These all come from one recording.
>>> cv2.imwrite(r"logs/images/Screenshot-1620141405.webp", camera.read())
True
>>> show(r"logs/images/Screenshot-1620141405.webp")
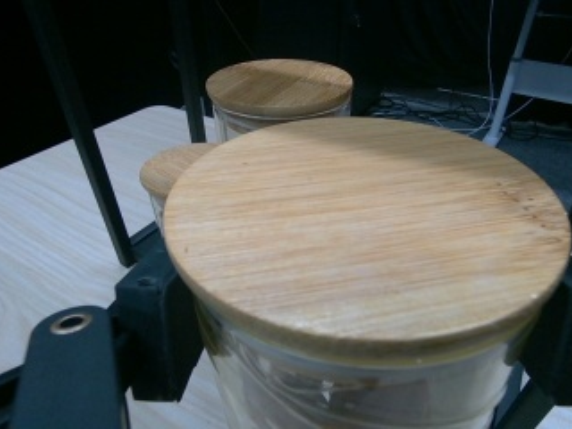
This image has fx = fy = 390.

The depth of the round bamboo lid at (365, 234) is sixty-five millimetres.
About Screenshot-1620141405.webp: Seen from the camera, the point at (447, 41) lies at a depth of one thousand eight hundred fifty-three millimetres.
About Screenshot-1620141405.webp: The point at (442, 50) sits one thousand eight hundred ninety-four millimetres from the camera.
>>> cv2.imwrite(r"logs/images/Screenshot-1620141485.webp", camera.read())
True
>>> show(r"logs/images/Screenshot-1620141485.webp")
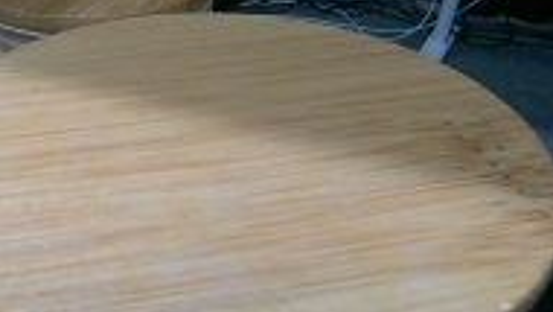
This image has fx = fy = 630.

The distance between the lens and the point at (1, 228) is fifty-nine millimetres.
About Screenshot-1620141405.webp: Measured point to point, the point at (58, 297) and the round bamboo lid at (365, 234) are three hundred thirteen millimetres apart.
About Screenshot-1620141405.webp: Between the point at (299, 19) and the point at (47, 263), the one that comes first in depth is the point at (47, 263).
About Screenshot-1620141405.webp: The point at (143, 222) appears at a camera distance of three hundred seventy-nine millimetres.
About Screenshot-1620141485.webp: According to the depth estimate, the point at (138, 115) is seventy-eight millimetres from the camera.
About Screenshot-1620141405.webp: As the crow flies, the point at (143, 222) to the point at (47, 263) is eighty-four millimetres.
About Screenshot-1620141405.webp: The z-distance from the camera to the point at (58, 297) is three hundred nine millimetres.
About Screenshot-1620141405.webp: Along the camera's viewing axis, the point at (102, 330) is sixty-five millimetres out.
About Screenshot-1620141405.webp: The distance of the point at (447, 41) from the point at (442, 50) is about fifty millimetres.
